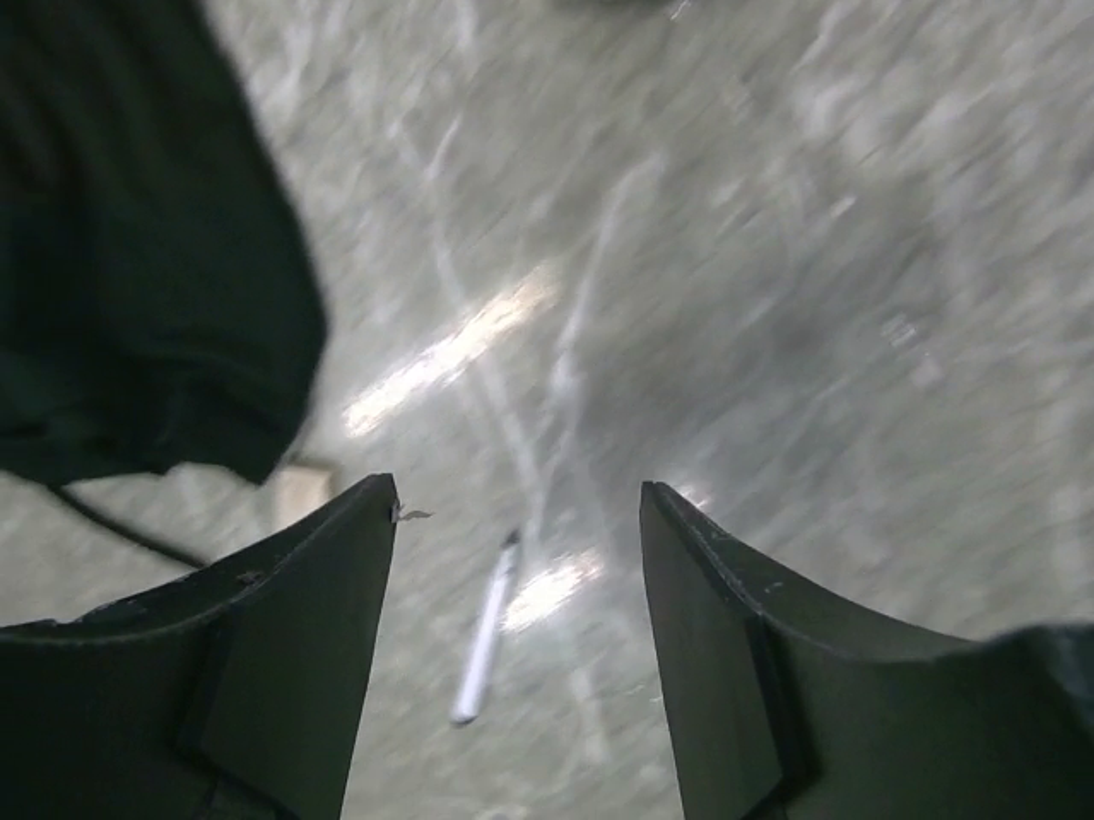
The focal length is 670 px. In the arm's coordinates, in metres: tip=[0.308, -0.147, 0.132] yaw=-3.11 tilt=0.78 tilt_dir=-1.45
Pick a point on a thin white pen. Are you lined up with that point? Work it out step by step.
Thin white pen: at (486, 634)
Spot straight below the gripper: (559, 428)
Offset right in the picture ≈ -0.030 m
Offset up in the picture ≈ -0.086 m
Picture right, in the arm's axes = (cos(yaw), sin(yaw)) = (cos(-3.11), sin(-3.11)) = (-1.000, -0.032)
Picture up, in the arm's axes = (-sin(yaw), cos(yaw)) = (0.032, -1.000)
Move = offset right × picture right + offset up × picture up = -0.030 × (-1.000, -0.032) + (-0.086) × (0.032, -1.000) = (0.027, 0.087) m
New position = tip + move = (0.308, -0.147) + (0.027, 0.087) = (0.335, -0.060) m
Distance to move = √(0.027² + 0.087²) = 0.091 m
Lined up (within 0.02 m)? 0.091 ≥ 0.02, so no
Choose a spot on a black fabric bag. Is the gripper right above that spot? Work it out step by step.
Black fabric bag: at (137, 257)
Spot straight below the gripper: (559, 428)
Offset right in the picture ≈ -0.165 m
Offset up in the picture ≈ 0.066 m
Picture right, in the arm's axes = (cos(yaw), sin(yaw)) = (cos(-3.11), sin(-3.11)) = (-1.000, -0.032)
Picture up, in the arm's axes = (-sin(yaw), cos(yaw)) = (0.032, -1.000)
Move = offset right × picture right + offset up × picture up = -0.165 × (-1.000, -0.032) + 0.066 × (0.032, -1.000) = (0.167, -0.061) m
New position = tip + move = (0.308, -0.147) + (0.167, -0.061) = (0.475, -0.208) m
Distance to move = √(0.167² + (-0.061)²) = 0.178 m
Lined up (within 0.02 m)? 0.178 ≥ 0.02, so no
